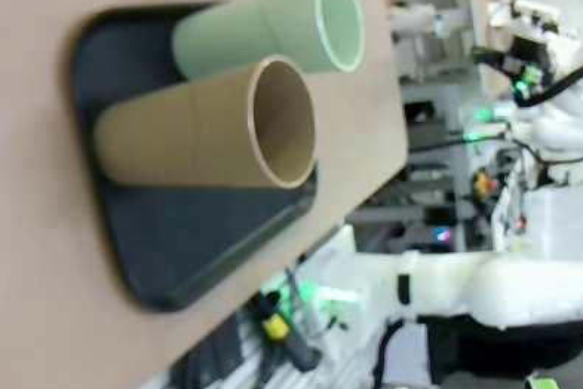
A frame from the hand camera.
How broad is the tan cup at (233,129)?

roughly 71mm

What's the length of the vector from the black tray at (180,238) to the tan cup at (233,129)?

roughly 197mm

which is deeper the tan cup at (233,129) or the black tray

the black tray

